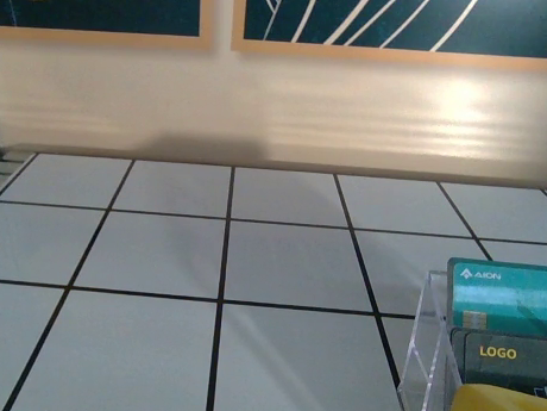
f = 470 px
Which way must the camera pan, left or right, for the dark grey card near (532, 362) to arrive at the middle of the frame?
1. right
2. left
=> 1.
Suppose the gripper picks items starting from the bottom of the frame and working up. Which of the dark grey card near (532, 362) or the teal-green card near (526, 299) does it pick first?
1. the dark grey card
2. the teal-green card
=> 1.
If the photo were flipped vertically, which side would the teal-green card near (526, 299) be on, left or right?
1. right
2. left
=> 1.
